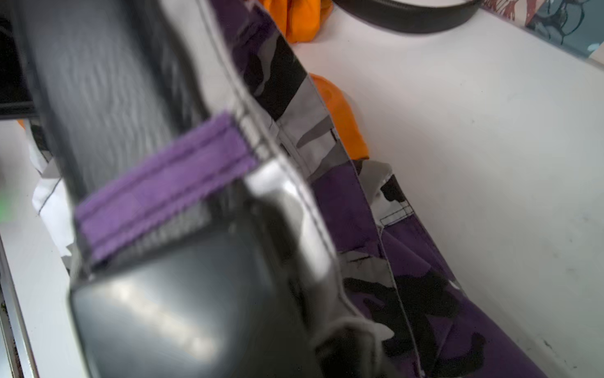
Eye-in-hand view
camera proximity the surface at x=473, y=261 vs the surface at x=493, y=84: The surface at x=473, y=261.
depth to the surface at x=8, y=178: 0.340 m.
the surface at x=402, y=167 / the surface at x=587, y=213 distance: 0.181 m.
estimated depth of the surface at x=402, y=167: 0.337 m.
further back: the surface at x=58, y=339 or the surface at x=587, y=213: The surface at x=587, y=213.
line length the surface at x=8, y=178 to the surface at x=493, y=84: 0.659 m.
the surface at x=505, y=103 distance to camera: 0.374 m.
